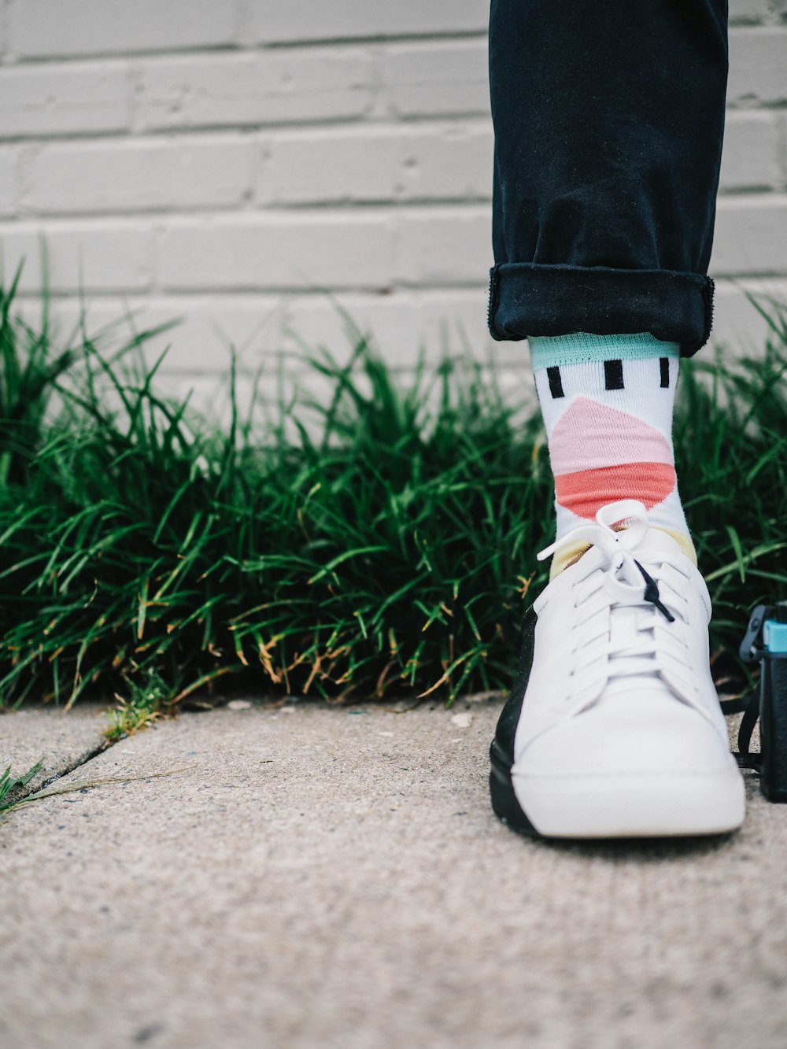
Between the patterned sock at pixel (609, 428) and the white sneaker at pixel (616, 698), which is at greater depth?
the patterned sock
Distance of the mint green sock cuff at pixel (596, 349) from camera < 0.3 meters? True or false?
false
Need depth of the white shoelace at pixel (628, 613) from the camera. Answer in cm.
55.0 centimeters
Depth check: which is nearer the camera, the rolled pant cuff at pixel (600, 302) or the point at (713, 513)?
the rolled pant cuff at pixel (600, 302)
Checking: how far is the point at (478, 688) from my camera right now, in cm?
75.5 centimeters
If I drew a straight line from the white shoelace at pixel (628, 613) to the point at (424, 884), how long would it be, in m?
0.159 meters
